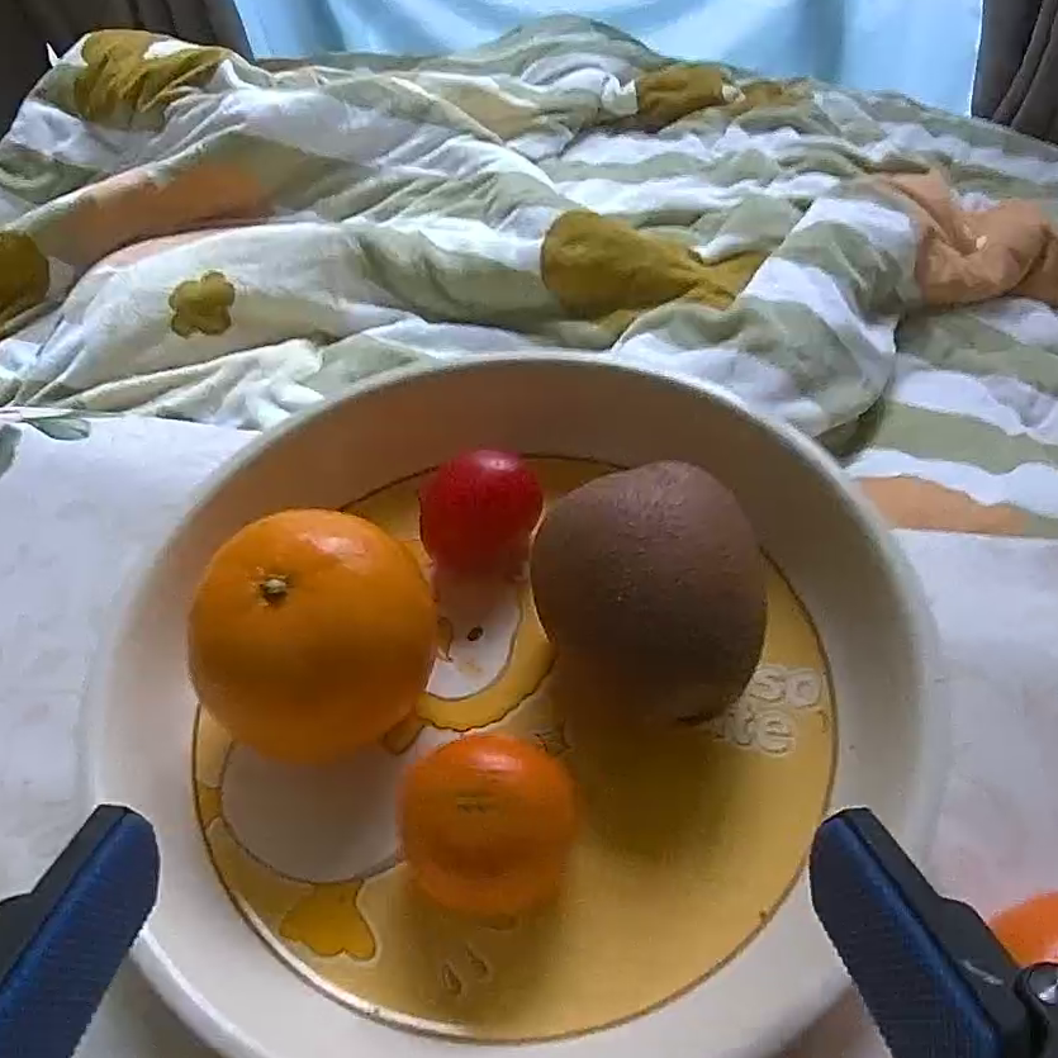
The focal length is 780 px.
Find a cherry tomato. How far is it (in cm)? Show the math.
Location: (479, 504)
Edge pixels: (481, 450), (481, 573)
Size in the image = 573 - 450 = 123 px
Real size ≈ 3.2 cm
Depth = focal length · real size / size in the image = 780 · 3.2 / 123 = 20.3 cm
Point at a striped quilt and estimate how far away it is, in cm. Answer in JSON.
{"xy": [445, 224], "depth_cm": 63.2}
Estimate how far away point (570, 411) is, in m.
0.222
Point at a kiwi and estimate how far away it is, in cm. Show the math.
Location: (649, 568)
Edge pixels: (622, 471), (684, 719)
Size in the image = √((684 - 622)² + (719 - 471)²) = 256 px
Real size ≈ 5.7 cm
Depth = focal length · real size / size in the image = 780 · 5.7 / 256 = 17.4 cm
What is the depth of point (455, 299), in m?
0.597
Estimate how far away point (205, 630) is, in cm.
16.3
